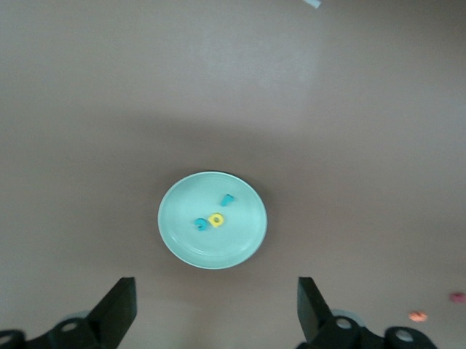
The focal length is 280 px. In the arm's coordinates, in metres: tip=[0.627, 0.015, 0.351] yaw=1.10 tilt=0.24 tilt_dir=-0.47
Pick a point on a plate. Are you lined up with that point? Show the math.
Plate: pixel (212, 214)
Where the gripper would land: (228, 147)
Error right in the picture ≈ -0.034 m
Error up in the picture ≈ -0.127 m
Picture right, in the arm's axes = (cos(yaw), sin(yaw)) = (cos(1.10), sin(1.10)) = (0.454, 0.891)
Picture up, in the arm's axes = (-sin(yaw), cos(yaw)) = (-0.891, 0.454)
Move = error right * picture right + error up * picture up = -0.034 * (0.454, 0.891) + (-0.127) * (-0.891, 0.454) = (0.098, -0.088) m
New position = tip + move = (0.627, 0.015) + (0.098, -0.088) = (0.725, -0.073) m
Length of the move = sqrt(0.098^2 + (-0.088)^2) = 0.132 m
Lined up (within 0.02 m)? 0.132 >= 0.02, so no
